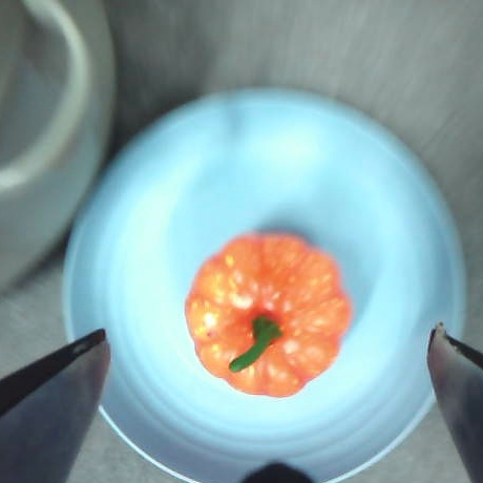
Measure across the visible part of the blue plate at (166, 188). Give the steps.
Actual span ≈ 20.2 cm
Edge pixels: (63, 302), (464, 279)
Span in pixels = √((464 - 63)² + (302 - 279)²) = 402 px
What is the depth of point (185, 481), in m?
0.256
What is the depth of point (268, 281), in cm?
20.8
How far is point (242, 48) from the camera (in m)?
0.278
